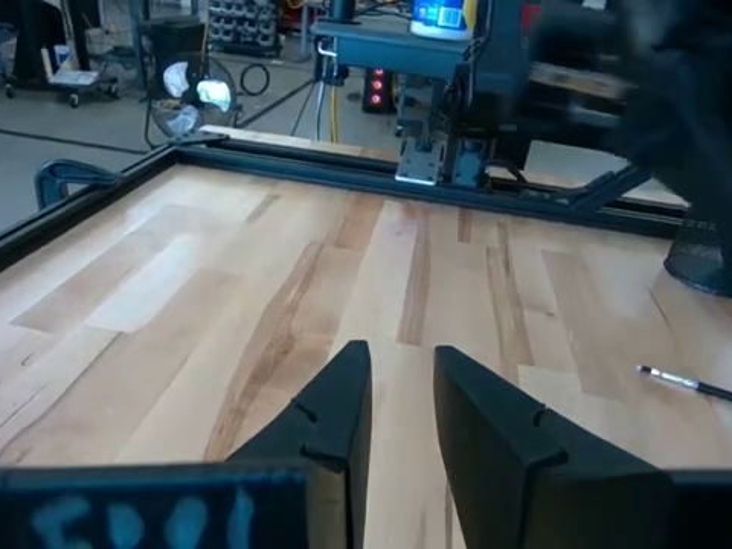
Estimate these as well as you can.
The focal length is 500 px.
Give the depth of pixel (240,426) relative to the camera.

~282 millimeters

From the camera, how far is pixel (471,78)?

~516 millimeters

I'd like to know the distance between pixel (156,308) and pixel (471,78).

~383 millimeters

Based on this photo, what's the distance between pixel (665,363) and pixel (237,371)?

~314 millimeters

